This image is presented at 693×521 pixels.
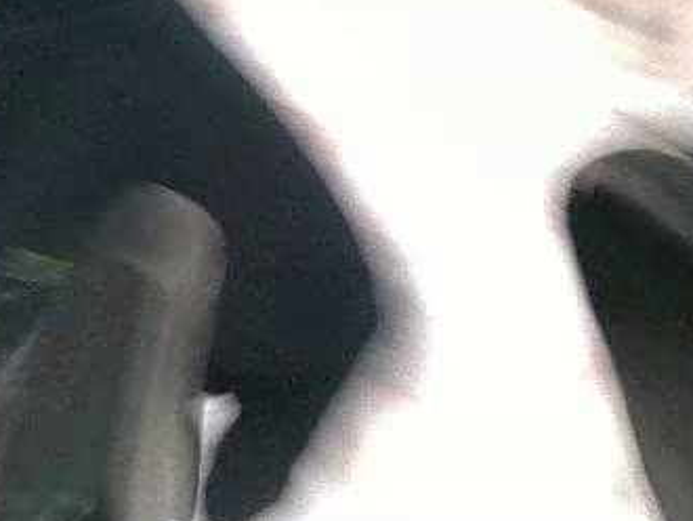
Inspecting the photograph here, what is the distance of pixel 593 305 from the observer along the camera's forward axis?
0.095 m

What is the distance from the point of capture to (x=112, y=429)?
0.058 meters

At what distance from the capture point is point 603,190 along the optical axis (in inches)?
3.76

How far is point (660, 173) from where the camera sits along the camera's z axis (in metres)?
0.092

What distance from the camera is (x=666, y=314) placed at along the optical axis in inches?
3.13

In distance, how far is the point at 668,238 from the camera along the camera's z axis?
0.269 feet

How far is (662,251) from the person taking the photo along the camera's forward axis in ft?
0.268

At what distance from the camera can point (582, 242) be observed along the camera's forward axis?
0.316ft
